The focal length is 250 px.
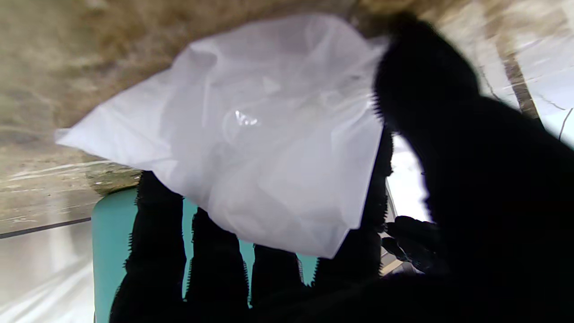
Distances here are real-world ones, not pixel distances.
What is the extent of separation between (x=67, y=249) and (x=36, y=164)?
1.547ft

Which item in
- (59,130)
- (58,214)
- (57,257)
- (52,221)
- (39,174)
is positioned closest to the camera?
(59,130)

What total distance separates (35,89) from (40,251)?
21.26 inches

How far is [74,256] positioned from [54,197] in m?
0.380

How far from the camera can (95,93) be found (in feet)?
0.228

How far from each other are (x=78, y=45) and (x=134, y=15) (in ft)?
0.050

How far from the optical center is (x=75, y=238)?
458 millimetres

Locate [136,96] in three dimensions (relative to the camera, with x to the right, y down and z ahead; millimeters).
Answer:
(-41, -18, 70)

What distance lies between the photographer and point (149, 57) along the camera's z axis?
0.200 ft

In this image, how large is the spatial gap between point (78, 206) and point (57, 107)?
0.247m

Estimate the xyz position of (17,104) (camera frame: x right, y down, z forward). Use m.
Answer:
(-0.071, -0.015, 0.065)

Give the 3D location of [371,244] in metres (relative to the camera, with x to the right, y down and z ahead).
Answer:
(0.034, 0.030, 0.088)

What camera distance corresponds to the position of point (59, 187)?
15.5 cm

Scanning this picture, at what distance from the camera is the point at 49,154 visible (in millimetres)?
100

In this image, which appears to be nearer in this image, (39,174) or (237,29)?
(237,29)

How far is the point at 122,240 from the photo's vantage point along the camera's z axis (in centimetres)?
19.8

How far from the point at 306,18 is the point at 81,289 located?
606 mm

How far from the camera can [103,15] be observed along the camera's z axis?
46 mm

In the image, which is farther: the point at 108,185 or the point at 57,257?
the point at 57,257

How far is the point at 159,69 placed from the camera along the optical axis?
0.210 feet

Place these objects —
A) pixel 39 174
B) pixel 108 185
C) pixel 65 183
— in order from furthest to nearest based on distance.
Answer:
pixel 108 185, pixel 65 183, pixel 39 174

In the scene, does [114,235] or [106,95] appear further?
[114,235]

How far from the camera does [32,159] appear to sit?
0.101 meters
